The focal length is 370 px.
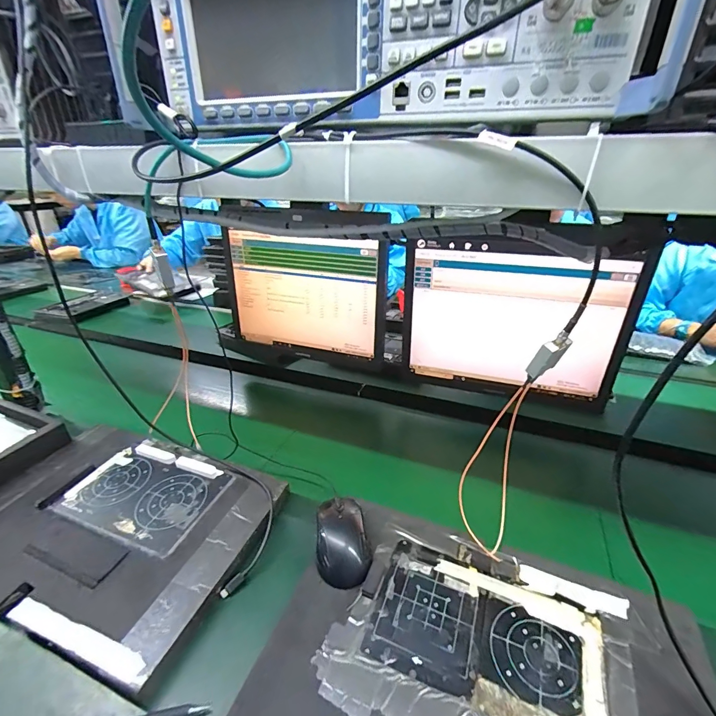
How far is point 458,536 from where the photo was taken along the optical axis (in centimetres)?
45.7

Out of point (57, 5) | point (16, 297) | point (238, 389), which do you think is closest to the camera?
point (57, 5)

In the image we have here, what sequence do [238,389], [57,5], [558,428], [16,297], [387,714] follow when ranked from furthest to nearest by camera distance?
[16,297], [238,389], [558,428], [57,5], [387,714]

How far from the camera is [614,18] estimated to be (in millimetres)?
255

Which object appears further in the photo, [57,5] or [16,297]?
[16,297]

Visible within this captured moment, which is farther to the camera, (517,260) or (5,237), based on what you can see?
(5,237)

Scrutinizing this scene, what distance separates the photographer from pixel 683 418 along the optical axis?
0.734m

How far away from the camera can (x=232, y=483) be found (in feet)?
1.734

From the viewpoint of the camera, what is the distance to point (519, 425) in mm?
719

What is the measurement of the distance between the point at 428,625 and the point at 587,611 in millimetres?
162

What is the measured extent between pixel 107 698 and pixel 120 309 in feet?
3.719

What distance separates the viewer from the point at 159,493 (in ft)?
1.666

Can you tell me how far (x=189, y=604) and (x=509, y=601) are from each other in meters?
0.334

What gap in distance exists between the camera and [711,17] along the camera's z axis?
25.0 centimetres

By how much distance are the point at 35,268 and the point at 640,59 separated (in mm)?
2079

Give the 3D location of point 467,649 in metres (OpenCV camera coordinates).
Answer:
(0.105, 0.278, 0.357)

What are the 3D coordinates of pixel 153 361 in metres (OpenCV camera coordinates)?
(-0.492, 0.008, 0.899)

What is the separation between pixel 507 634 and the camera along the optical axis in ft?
1.200

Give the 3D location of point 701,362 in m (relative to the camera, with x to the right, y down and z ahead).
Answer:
(0.835, 0.010, 0.912)

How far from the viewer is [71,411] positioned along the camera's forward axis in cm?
73.7

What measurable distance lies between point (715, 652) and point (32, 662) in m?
0.681

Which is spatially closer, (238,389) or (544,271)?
(544,271)

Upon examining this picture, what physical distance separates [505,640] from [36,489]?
2.000ft
